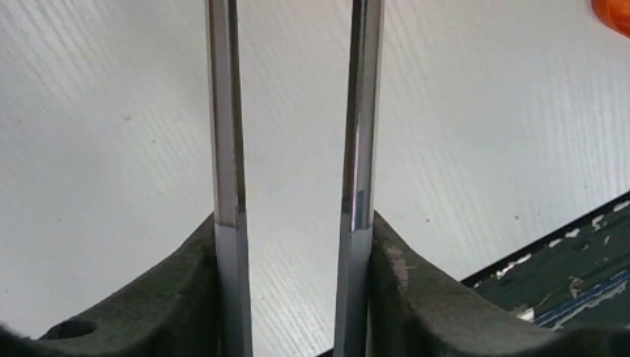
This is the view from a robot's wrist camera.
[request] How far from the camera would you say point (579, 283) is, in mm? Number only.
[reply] 370
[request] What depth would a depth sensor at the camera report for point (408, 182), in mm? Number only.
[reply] 289
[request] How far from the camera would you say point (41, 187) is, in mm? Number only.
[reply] 236
